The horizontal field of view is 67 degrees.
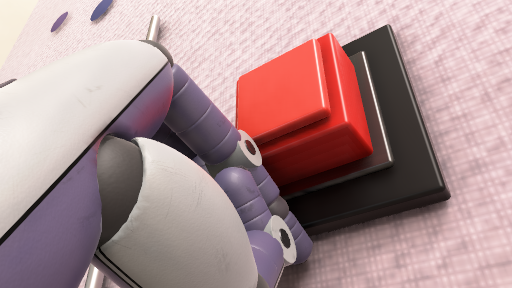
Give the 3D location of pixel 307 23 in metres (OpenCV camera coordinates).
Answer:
(0.035, -0.081, 0.260)

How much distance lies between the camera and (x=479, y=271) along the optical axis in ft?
0.44

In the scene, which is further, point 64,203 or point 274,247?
point 274,247

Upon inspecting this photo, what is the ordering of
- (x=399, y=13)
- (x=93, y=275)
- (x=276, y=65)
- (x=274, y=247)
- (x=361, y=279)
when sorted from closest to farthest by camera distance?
(x=274, y=247) → (x=361, y=279) → (x=276, y=65) → (x=399, y=13) → (x=93, y=275)

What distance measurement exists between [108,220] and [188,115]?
0.07 m

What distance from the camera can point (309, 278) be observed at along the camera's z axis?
16.8cm

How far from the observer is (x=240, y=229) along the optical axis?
97 millimetres

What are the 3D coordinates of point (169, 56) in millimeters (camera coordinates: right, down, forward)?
(-31, -31, 138)

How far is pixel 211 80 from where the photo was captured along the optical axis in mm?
294

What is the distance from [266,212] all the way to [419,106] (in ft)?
0.28

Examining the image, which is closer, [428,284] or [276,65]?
[428,284]

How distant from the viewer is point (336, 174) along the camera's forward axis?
170mm

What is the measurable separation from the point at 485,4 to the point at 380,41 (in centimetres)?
5.0

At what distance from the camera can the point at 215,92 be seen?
0.929 feet

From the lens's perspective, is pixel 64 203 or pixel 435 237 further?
pixel 435 237

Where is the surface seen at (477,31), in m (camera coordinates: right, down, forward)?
(0.103, -0.052, 0.181)

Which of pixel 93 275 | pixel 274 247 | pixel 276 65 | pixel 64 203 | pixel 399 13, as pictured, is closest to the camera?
pixel 64 203

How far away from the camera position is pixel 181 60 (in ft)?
1.11

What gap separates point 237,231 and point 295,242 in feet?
0.23

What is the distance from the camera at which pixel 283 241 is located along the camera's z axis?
0.14m

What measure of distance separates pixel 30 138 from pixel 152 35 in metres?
0.34

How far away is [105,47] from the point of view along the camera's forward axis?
109 millimetres

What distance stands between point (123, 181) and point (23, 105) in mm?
23
